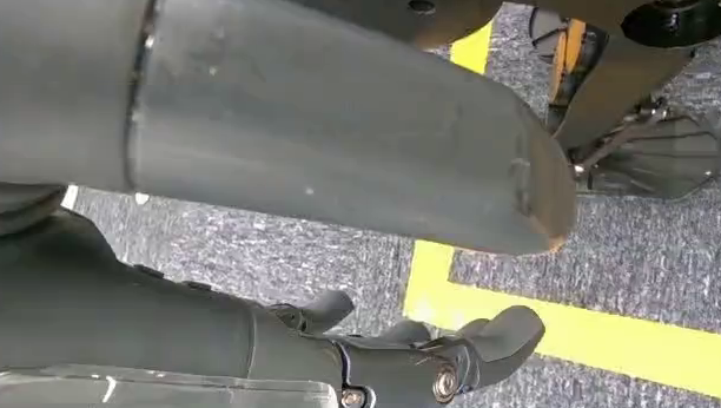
Input: How far from the camera would you say point (619,393) is? Answer in inches. A rough figure will do.
Output: about 20 inches
Input: Distance between point (602,301) and point (629,225) please
Answer in inches. A rough figure will do.
Output: about 4 inches
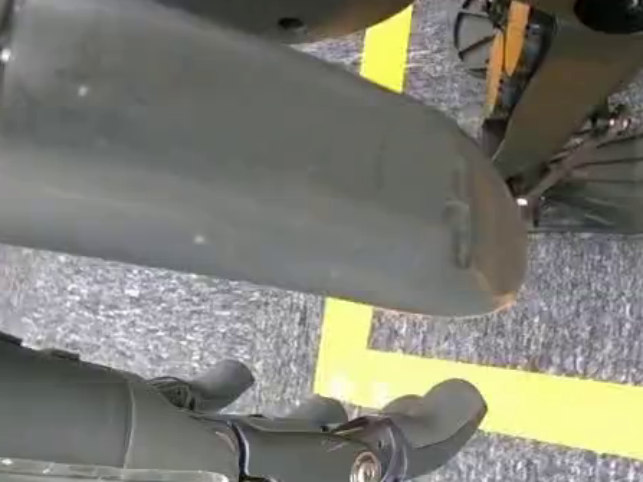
Input: How far from the camera would you say point (400,335) is? Answer in inches. A rough figure will do.
Output: about 26 inches
Input: Distance between point (602,443) and point (584,226) please
Answer in inches. A rough figure will do.
Output: about 8 inches
